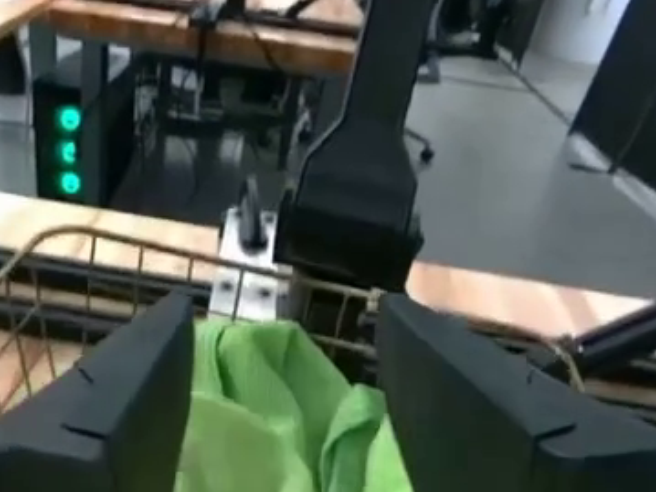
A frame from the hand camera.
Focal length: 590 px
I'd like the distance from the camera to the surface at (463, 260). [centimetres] about 237.3 centimetres
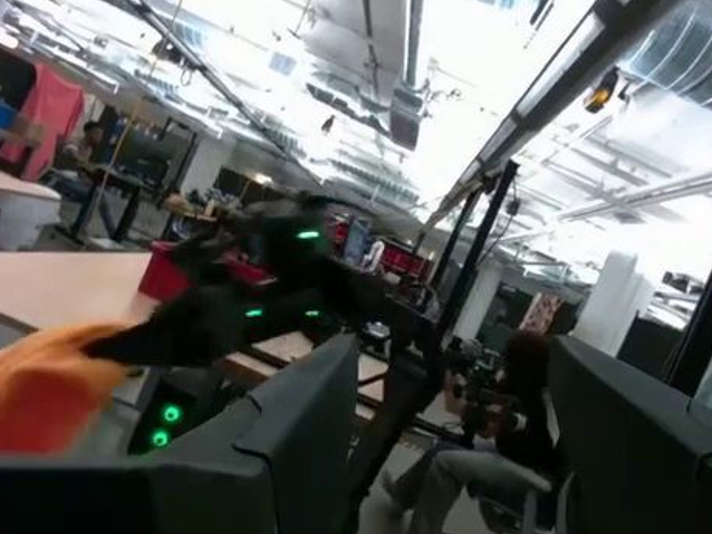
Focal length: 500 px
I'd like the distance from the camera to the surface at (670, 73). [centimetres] about 228.1 centimetres
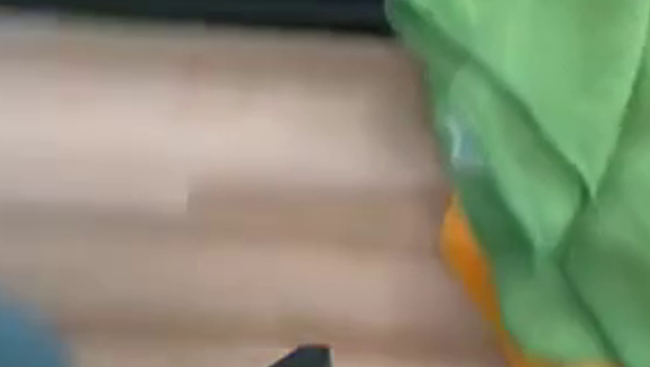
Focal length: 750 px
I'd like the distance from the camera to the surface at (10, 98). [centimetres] about 36.2 centimetres
